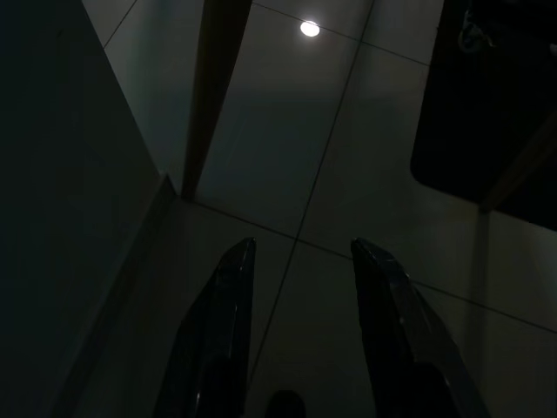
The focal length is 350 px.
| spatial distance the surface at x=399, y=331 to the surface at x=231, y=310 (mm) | 35 |
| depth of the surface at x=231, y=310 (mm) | 76 |
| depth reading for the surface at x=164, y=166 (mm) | 801 |
